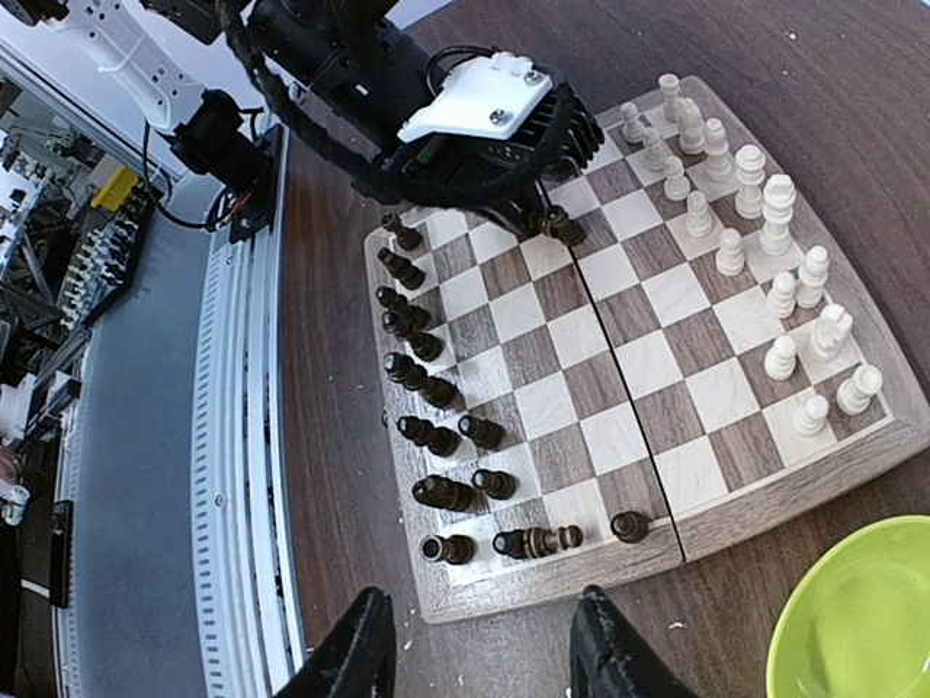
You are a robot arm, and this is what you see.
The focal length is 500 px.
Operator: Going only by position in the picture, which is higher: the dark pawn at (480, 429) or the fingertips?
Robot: the dark pawn at (480, 429)
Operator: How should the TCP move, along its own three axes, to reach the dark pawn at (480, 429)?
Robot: right 0.2 centimetres, down 5.4 centimetres, forward 15.1 centimetres
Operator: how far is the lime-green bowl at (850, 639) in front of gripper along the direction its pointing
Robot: about 2.6 centimetres
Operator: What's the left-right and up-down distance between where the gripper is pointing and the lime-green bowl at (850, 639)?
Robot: right 17.7 centimetres, down 10.3 centimetres
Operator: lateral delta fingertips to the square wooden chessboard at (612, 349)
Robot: right 7.2 centimetres
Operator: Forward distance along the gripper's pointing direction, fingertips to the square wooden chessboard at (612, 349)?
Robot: about 17.1 centimetres
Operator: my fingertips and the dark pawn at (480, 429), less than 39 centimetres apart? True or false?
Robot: true
